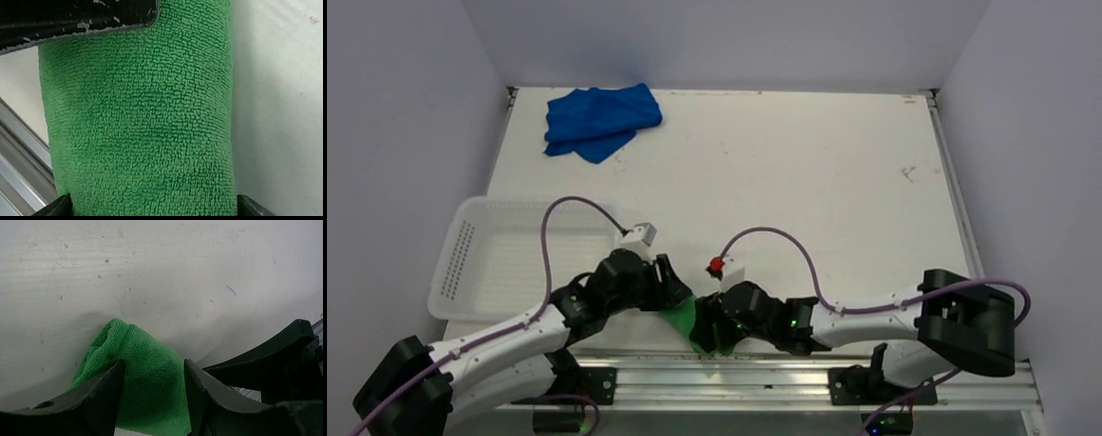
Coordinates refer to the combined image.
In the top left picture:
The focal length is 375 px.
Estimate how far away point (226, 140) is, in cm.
12.8
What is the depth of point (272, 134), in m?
0.154
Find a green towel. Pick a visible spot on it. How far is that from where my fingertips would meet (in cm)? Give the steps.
Where the fingertips would meet: at (154, 204), depth ≈ 14.9 cm
Green towel: at (141, 114), depth ≈ 11.8 cm
Forward = object depth - fingertip depth = 11.8 - 14.9 = -3.1 cm
Right of the fingertips ≈ -0.4 cm
Down from the fingertips ≈ -3.2 cm
Total distance = √(forward² + right² + down²) = √((-3.1)² + (-0.4)² + (-3.2)²) = 4.5 cm
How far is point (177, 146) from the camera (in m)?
0.118
